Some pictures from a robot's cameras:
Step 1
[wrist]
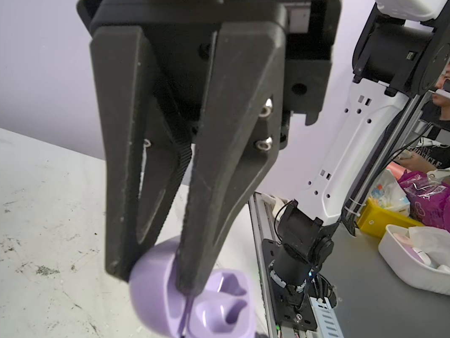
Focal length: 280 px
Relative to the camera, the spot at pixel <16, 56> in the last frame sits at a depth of 26.3 inches.
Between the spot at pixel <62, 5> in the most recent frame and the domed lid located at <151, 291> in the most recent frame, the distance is 28.9 inches.
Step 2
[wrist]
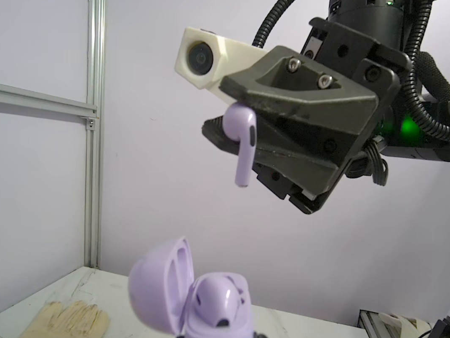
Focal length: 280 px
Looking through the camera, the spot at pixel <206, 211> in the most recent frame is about 28.7 inches away.
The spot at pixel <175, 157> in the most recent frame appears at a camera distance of 28.9 inches.
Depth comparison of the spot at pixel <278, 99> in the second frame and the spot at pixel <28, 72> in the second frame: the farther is the spot at pixel <28, 72> in the second frame.
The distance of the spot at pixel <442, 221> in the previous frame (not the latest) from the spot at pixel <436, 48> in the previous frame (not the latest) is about 22.8 inches.
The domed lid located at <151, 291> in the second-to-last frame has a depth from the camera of 3.2 inches.
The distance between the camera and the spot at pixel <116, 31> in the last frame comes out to 29.2 inches.
